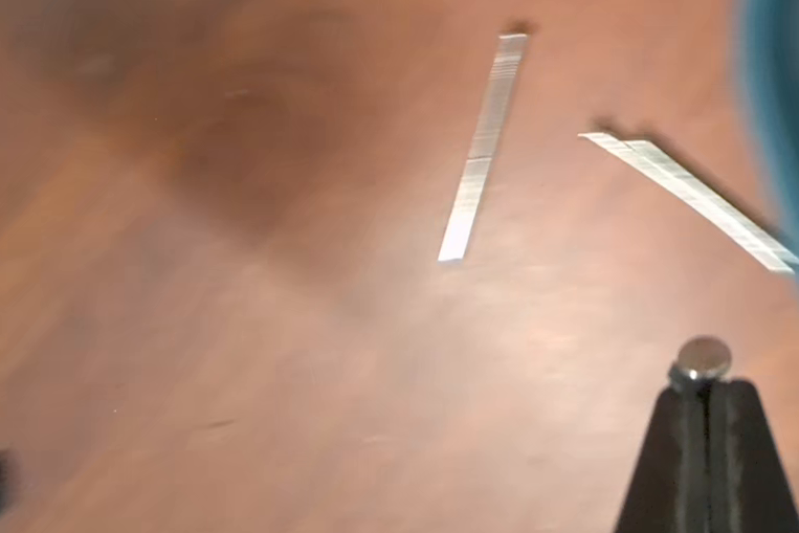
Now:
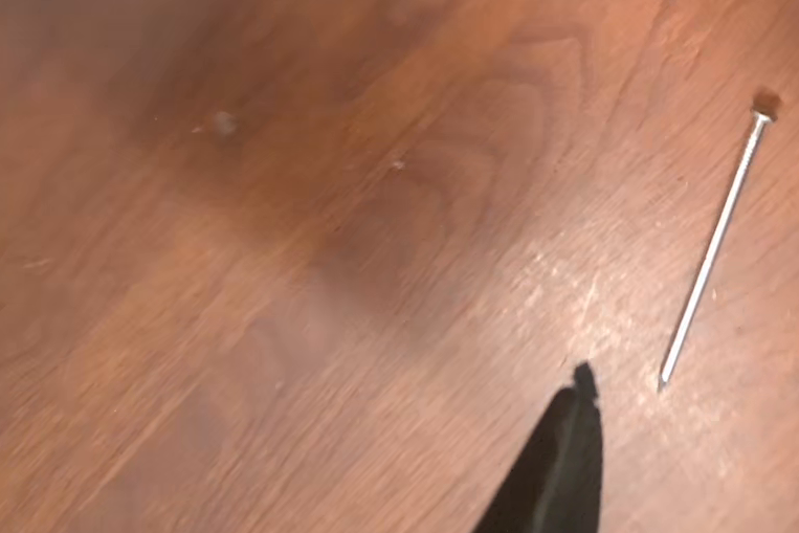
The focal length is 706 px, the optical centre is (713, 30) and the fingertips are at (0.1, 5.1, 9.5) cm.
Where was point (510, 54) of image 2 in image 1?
out of view
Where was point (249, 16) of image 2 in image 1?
out of view
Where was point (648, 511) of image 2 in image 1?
[445, 380]
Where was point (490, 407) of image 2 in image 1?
[314, 294]
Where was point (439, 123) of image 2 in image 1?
[271, 56]
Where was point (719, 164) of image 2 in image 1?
[486, 80]
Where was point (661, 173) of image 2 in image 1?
[443, 89]
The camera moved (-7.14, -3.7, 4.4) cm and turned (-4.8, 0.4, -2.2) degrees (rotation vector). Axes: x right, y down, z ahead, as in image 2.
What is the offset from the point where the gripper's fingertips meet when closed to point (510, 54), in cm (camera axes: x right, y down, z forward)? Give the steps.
Match in image 1: out of view, so can't triangulate
Estimated depth ≈ 16.9 cm
Right of the camera = (x - centre x) × depth / focal length = (510 - 713) × 16.9 / 706 = -4.9 cm
Down from the camera = (y - centre y) × depth / focal length = (54 - 30) × 16.9 / 706 = 0.6 cm
Offset = (right, down, depth) - fingertips = (-4.9, 0.6, 16.9) - (0.1, 5.1, 9.5) = (-5.0, -4.5, 7.4) cm
If I closed now, would that point be between the fingertips? no
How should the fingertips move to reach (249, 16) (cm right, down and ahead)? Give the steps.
Match in image 1: out of view, so can't triangulate
Estimated depth ≈ 16.9 cm
Right of the camera = (x - centre x) × depth / focal length = (249 - 713) × 16.9 / 706 = -11.1 cm
Down from the camera = (y - centre y) × depth / focal length = (16 - 30) × 16.9 / 706 = -0.3 cm
Offset = (right, down, depth) - fingertips = (-11.1, -0.3, 16.9) - (0.1, 5.1, 9.5) = (-11.2, -5.4, 7.4) cm
If I closed now, would that point be between the fingertips? no
